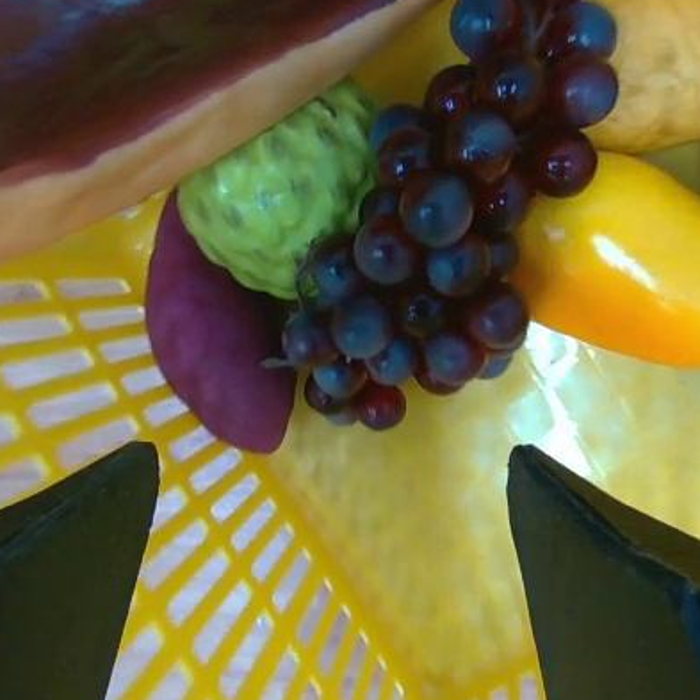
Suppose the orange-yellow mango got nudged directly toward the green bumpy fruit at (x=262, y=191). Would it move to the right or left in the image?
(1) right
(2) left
2
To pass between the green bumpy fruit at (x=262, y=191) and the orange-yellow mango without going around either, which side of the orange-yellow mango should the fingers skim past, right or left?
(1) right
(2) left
2
